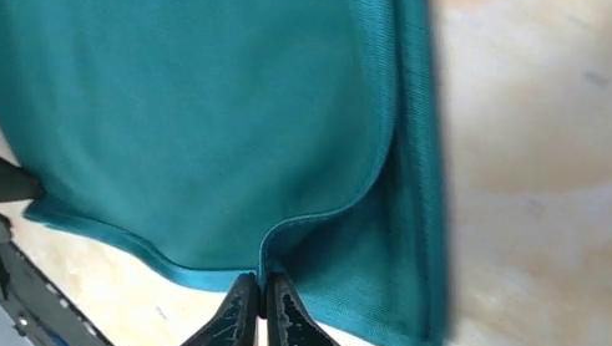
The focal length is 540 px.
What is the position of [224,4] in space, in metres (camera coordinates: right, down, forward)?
(-0.022, -0.046, 0.149)

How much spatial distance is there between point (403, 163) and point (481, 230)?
2.4cm

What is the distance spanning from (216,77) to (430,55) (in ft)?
0.23

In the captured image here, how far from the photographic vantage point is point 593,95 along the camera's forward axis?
9.9 centimetres

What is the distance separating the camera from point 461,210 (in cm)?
12.6

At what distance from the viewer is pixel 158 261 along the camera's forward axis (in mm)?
228

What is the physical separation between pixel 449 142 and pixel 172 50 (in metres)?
0.10

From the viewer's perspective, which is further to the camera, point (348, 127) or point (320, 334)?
point (348, 127)

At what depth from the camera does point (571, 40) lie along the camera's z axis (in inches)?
3.88

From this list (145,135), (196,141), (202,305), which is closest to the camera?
(196,141)

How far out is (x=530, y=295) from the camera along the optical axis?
0.403 feet

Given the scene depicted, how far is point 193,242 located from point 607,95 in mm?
152

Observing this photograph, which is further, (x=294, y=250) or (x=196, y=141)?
(x=196, y=141)

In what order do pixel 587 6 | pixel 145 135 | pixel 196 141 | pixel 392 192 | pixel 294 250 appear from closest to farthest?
pixel 587 6 → pixel 392 192 → pixel 294 250 → pixel 196 141 → pixel 145 135

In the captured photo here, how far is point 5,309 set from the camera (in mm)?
467

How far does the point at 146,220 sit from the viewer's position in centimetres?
22.7

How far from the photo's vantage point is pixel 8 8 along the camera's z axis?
0.778 feet

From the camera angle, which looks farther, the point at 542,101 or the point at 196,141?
the point at 196,141

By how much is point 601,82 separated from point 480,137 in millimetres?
25

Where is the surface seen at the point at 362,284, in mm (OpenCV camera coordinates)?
(16, 32, 152)

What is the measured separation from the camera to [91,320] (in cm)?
34.0

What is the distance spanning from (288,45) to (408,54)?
0.04 metres

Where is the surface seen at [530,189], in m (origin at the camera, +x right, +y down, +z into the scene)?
(0.046, 0.004, 0.114)
